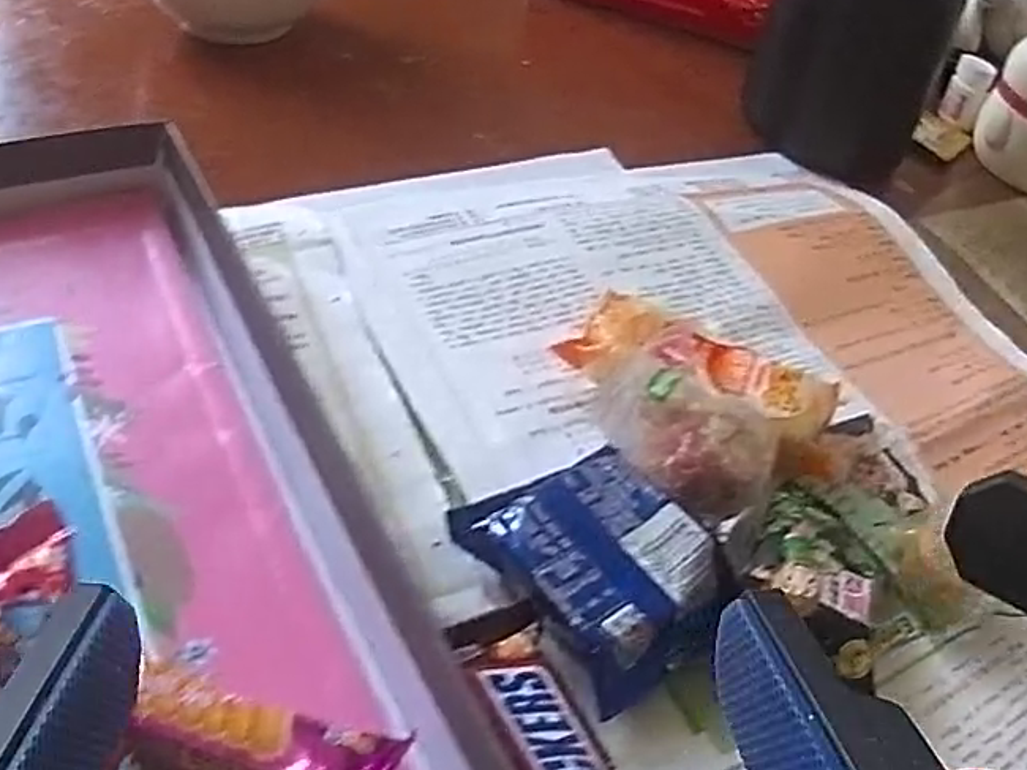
1. To make space for a caption beside the blue pack seen at <593, 552>, away from the pink biscuit pack seen at <269, 742>, should the image be padded on the left or right edge?
right
2. With the least rotation, the arm should get the pink biscuit pack seen at <269, 742> off the edge of the image. Should the camera yaw left or right?
right
